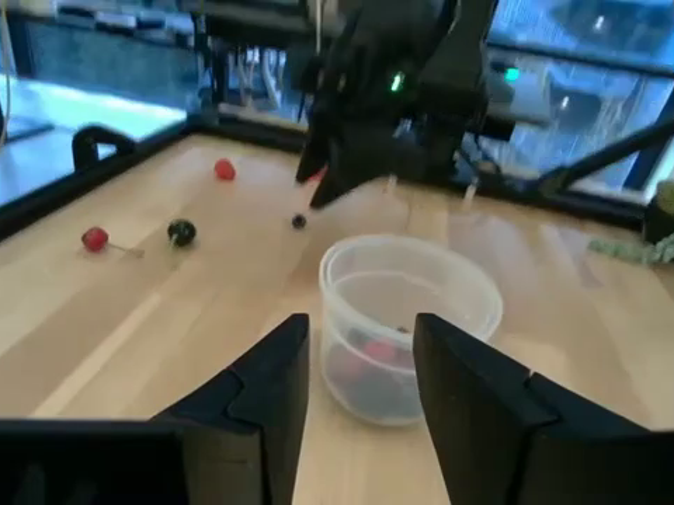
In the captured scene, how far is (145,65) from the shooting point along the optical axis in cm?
286.1

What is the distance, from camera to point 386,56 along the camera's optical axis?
0.368 m

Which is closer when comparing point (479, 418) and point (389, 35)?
point (479, 418)

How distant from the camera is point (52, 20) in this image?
161.3 centimetres

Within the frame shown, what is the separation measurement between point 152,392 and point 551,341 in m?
0.311

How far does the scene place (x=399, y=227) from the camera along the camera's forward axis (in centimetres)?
51.5

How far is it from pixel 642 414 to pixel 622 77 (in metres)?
3.188

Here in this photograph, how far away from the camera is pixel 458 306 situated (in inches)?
11.67

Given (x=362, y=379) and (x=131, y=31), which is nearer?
(x=362, y=379)

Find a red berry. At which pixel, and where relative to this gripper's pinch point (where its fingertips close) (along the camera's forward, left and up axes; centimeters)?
(226, 170), offset (43.9, 13.9, 12.0)

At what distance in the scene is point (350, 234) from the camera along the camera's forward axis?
1.587 feet

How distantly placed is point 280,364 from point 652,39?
3.508 m

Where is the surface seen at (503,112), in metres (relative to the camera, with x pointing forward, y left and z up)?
(0.857, -0.307, 0.259)

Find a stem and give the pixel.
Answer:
(138, 253)

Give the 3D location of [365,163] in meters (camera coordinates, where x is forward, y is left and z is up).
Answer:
(0.381, -0.023, 0.074)

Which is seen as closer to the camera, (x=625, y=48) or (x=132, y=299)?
(x=132, y=299)

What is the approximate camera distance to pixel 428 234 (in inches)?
20.21

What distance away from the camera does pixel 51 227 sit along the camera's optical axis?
1.311ft
